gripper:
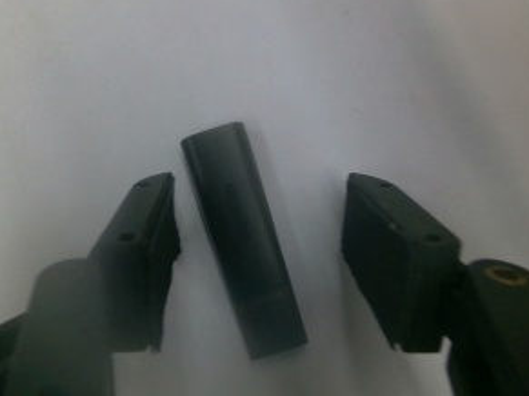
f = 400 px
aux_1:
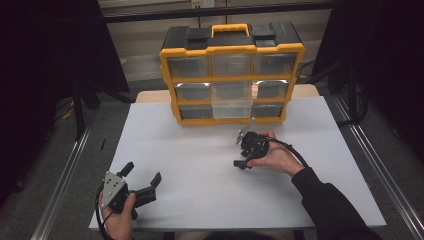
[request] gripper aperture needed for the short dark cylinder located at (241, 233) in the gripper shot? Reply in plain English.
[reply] The short dark cylinder located at (241, 233) in the gripper shot: about 0.018 meters.
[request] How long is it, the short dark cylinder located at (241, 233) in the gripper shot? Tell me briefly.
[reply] About 0.062 meters.
